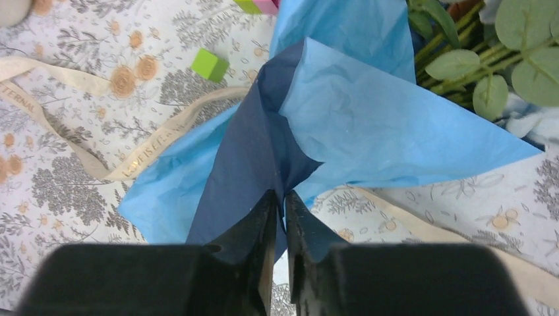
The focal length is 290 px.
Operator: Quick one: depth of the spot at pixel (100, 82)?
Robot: Relative to the camera, the spot at pixel (100, 82) sits at a depth of 36.5 centimetres.
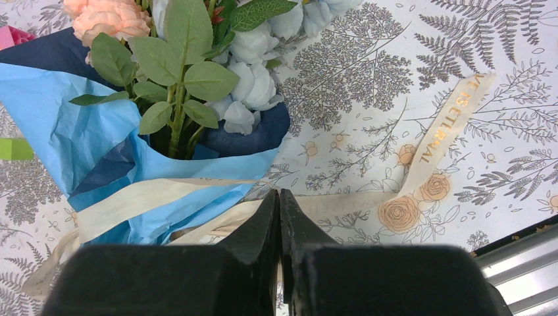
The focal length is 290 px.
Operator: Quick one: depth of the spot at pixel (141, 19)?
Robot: Relative to the camera, the spot at pixel (141, 19) sits at a depth of 26.0 centimetres.
